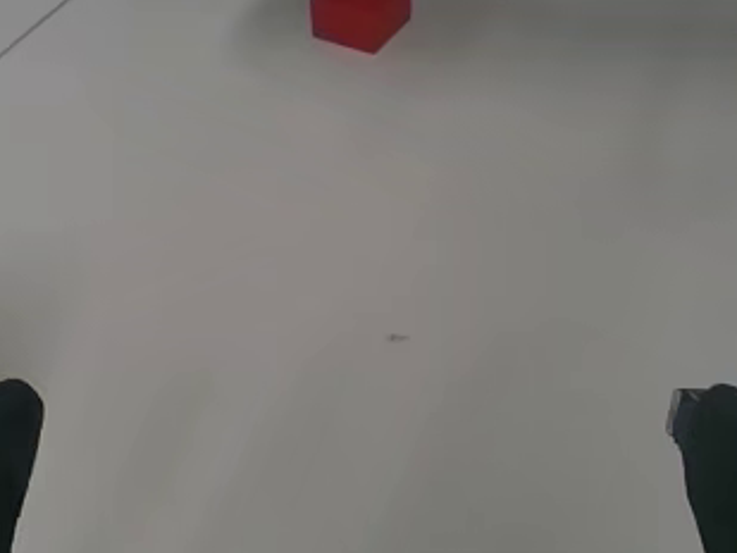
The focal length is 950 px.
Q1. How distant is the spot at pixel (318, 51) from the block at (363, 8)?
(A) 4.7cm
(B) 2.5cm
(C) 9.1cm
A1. (B) 2.5cm

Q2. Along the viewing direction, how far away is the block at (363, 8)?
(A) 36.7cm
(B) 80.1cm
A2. (A) 36.7cm

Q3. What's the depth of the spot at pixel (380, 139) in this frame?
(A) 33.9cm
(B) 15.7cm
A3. (A) 33.9cm

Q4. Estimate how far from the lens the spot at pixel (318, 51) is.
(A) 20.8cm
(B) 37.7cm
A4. (B) 37.7cm

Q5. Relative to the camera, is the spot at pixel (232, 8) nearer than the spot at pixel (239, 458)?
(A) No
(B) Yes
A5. (A) No

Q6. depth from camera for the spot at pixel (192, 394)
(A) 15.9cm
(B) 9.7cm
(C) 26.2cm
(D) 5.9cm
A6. (C) 26.2cm

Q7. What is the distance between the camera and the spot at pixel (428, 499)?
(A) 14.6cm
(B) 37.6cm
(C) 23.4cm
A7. (C) 23.4cm

